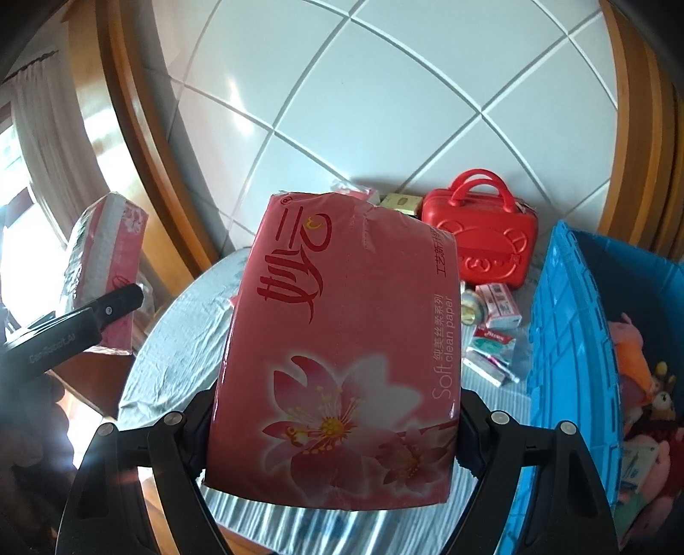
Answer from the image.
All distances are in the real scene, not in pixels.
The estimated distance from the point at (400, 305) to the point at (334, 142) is 73 cm.
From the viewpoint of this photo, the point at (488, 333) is 52 cm away.
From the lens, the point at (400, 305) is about 9 cm away.
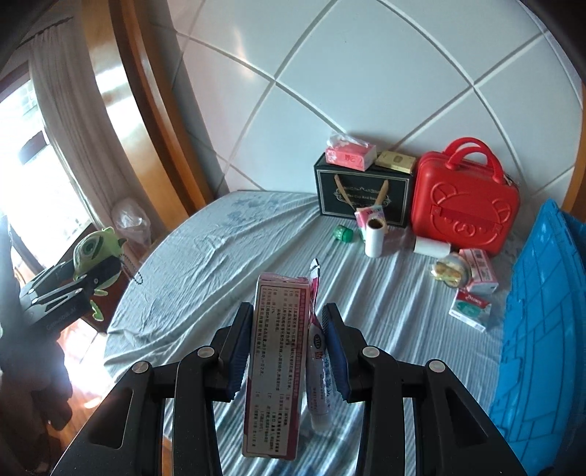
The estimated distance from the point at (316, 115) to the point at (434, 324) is 67 cm.
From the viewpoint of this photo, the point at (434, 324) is 40 cm away.
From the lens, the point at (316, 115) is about 62 cm away.
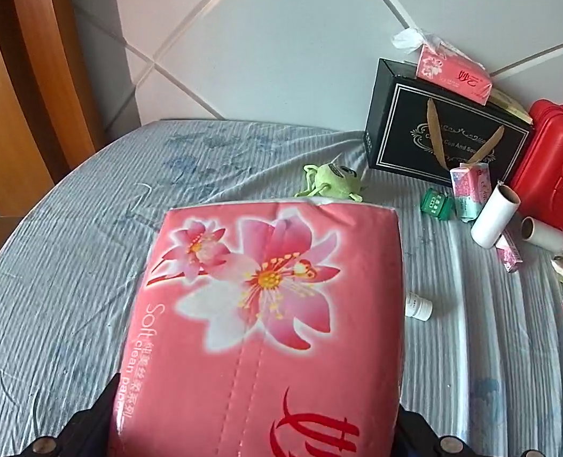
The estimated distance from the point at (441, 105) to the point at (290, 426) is 53 cm.
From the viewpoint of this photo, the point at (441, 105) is 46 cm away.
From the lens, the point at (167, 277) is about 10 cm away.
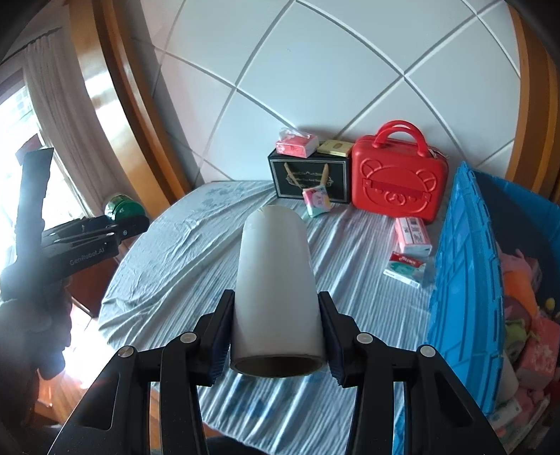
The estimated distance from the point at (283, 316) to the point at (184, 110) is 106 cm.
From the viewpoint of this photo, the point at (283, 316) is 9 cm away.
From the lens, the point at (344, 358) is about 6 cm away.
